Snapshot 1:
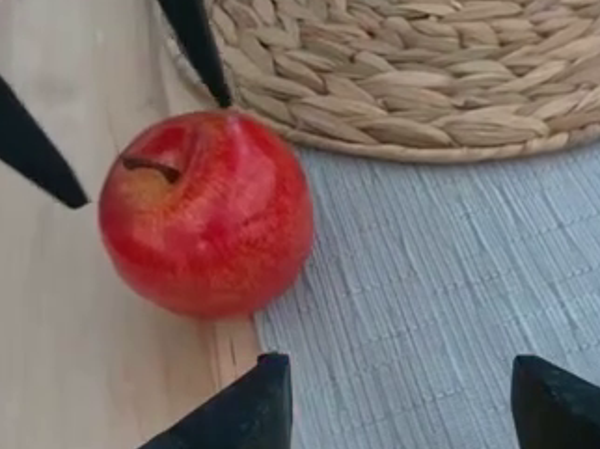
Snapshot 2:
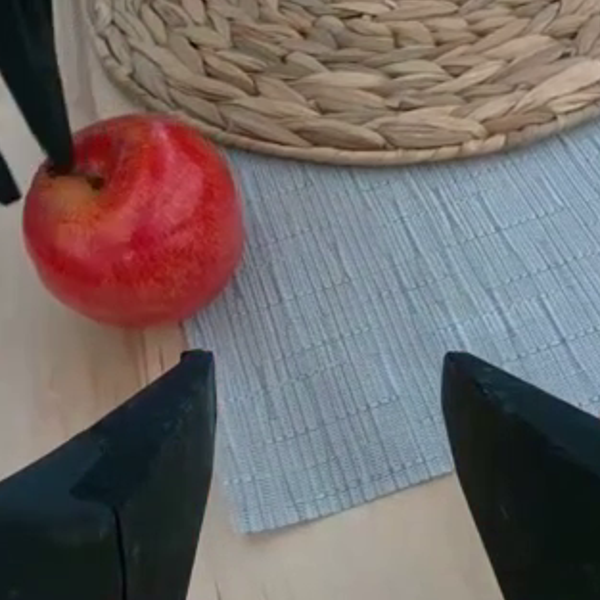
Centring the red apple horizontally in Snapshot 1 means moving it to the right.
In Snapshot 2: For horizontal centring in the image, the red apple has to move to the right.
